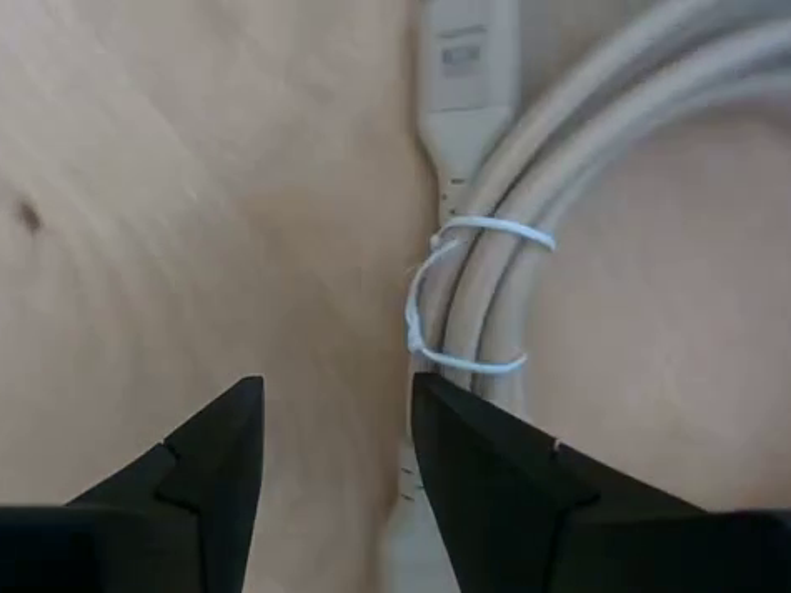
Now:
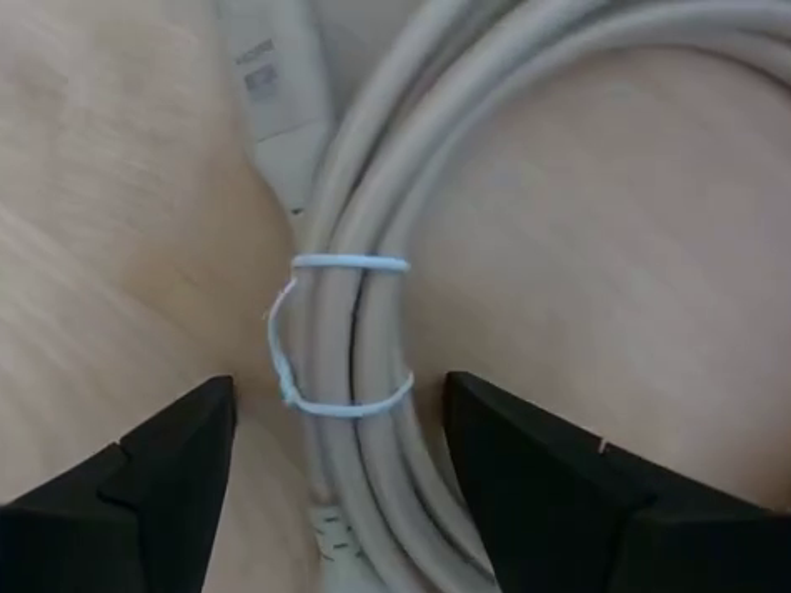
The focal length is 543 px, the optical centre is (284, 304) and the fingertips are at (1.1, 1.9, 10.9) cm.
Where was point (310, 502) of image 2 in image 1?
[402, 437]
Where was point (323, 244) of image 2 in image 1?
[488, 210]
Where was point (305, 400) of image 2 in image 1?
[429, 349]
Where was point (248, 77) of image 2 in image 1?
[447, 51]
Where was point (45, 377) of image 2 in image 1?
[152, 282]
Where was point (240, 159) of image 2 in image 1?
[401, 124]
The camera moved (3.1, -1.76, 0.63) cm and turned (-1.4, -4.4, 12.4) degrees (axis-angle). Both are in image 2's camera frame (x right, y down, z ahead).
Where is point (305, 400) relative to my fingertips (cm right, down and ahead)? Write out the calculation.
Match in image 1: (429, 349)
Lens distortion: small
Corrected for the turn = (429, 349) rotated by (1.4, 4.4, -12.4) degrees = (479, 299)
Parallax in x = 479 − 305 = 174 px
Pixels from centre = 479 − 284 = 195 px
Depth = (focal length × move right − pixels from centre × move ahead) ÷ parallax = (543 × 3.1 − 195 × 0.63) ÷ 174 = (1683.3 − 122.85) ÷ 174 = 1560.45 ÷ 174 = 9.0 cm
Right of the camera = (x − centre x) × depth ÷ focal length = (305 − 284) × 9.0 ÷ 543 = 0.3 cm
Down from the camera = (y − centre y) × depth ÷ focal length = (400 − 304) × 9.0 ÷ 543 = 1.6 cm
Offset = (right, down, depth) − fingertips = (0.3, 1.6, 9.0) − (1.1, 1.9, 10.9) = (-0.8, -0.3, -1.9) cm
Is that point where the fingertips would close? yes
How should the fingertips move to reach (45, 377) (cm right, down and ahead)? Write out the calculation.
Match in image 1: (152, 282)
Lens distortion: small
Corrected for the turn = (152, 282) rotated by (1.4, 4.4, -12.4) degrees = (192, 293)
Parallax in x = 192 − 45 = 147 px
Pixels from centre = 192 − 284 = -92 px
Depth = (focal length × move right − pixels from centre × move ahead) ÷ parallax = (543 × 3.1 − (-92) × 0.63) ÷ 147 = (1683.3 − (-57.96)) ÷ 147 = 1741.26 ÷ 147 = 11.8 cm
Right of the camera = (x − centre x) × depth ÷ focal length = (45 − 284) × 11.8 ÷ 543 = -5.2 cm
Down from the camera = (y − centre y) × depth ÷ focal length = (377 − 304) × 11.8 ÷ 543 = 1.6 cm
Offset = (right, down, depth) − fingertips = (-5.2, 1.6, 11.8) − (1.1, 1.9, 10.9) = (-6.3, -0.3, 0.9) cm
Is that point where the fingertips would close? no
